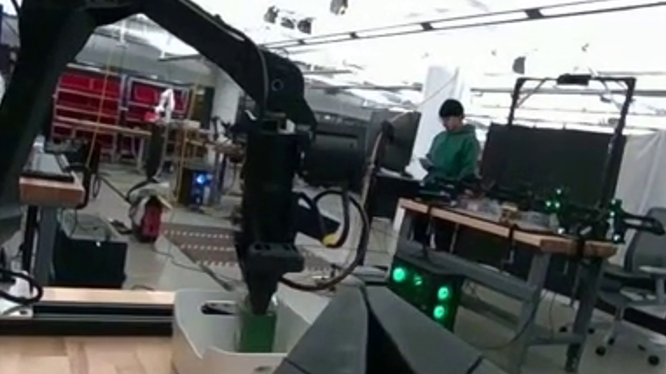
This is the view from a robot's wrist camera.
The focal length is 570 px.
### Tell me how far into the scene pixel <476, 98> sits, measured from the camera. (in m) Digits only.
5.608

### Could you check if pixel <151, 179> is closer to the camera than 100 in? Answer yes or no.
No.

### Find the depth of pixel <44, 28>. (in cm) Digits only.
58.7

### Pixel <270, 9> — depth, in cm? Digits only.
581.7

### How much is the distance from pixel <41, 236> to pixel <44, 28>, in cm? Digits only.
161.2

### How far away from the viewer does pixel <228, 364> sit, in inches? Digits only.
20.1

